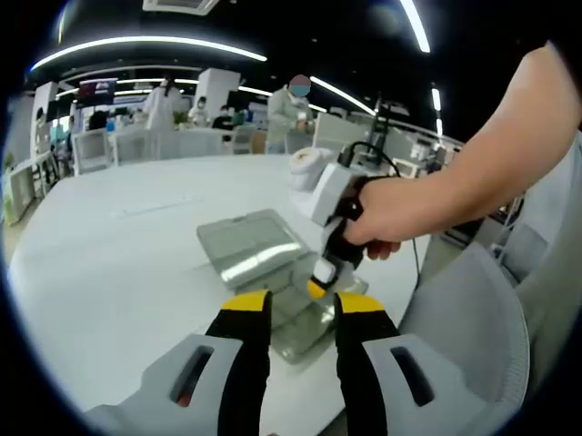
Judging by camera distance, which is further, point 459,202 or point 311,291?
point 311,291

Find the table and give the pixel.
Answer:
(109,245)

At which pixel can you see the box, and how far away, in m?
(305, 335), 0.219 m

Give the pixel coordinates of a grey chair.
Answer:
(474, 318)

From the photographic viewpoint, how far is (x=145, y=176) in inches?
24.25

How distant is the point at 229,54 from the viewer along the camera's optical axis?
3.186 meters

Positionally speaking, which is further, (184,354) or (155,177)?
(155,177)

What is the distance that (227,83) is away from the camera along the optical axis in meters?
3.772

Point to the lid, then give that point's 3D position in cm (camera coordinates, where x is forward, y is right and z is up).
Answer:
(247,243), at (30.4, -8.2, -5.5)

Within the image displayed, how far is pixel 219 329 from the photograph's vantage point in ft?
0.218

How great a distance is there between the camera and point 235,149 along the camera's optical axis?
9.002 feet

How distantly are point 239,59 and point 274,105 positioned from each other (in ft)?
11.924

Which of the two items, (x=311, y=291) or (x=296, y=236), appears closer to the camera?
(x=311, y=291)

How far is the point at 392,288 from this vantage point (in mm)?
329

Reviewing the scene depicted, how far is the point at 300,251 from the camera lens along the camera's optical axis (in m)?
0.335

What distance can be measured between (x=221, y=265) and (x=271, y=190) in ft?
1.574

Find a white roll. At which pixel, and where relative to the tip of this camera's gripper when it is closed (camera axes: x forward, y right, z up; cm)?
[308, 165], offset (6.8, 1.3, 9.5)

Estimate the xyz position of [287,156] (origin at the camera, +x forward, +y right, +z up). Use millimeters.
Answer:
(1479, -84, 420)

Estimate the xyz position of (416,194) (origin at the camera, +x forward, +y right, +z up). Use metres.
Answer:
(0.142, 0.100, 0.013)

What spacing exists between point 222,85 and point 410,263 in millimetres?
5056

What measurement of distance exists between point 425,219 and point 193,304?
0.300 m

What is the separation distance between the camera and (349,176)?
0.179 m
